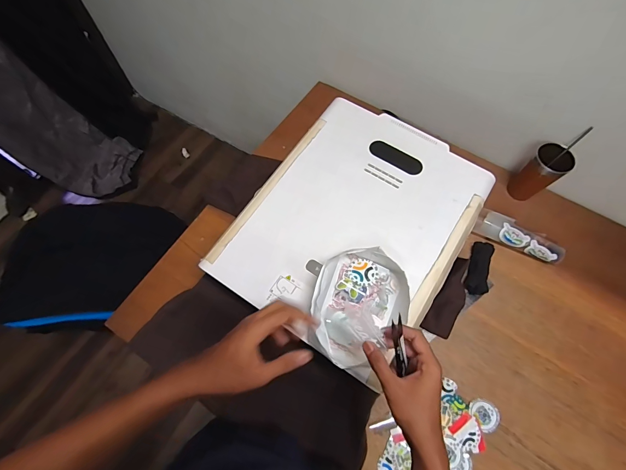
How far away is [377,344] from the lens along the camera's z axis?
1.433 ft

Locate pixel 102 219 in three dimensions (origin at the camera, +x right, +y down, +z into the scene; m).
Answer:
(-0.810, -0.060, 1.249)

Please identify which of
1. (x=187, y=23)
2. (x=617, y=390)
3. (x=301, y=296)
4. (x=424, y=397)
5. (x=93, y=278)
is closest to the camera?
(x=424, y=397)

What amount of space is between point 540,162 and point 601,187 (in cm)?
83.9

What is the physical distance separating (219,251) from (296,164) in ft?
0.800

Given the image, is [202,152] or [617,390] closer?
[617,390]

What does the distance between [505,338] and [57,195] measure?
223.3cm

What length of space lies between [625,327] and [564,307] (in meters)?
0.141

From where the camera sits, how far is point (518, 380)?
0.693 meters

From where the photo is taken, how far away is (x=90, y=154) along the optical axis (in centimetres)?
183.3

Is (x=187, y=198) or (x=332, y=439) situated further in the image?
(x=187, y=198)

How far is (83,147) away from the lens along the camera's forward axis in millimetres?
1809

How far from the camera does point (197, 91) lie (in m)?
1.878

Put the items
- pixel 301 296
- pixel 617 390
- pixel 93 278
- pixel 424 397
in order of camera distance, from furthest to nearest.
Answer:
pixel 93 278
pixel 617 390
pixel 301 296
pixel 424 397

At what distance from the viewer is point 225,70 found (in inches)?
70.71

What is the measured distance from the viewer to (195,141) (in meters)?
1.904

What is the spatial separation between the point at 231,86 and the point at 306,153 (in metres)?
1.368

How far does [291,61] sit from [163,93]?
0.801 metres

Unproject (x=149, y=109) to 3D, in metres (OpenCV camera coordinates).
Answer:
(-1.104, -0.845, 2.194)

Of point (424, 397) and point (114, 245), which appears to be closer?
point (424, 397)

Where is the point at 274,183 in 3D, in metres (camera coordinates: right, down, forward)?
(-0.081, -0.107, 0.681)

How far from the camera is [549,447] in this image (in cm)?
64.7

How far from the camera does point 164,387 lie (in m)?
0.362
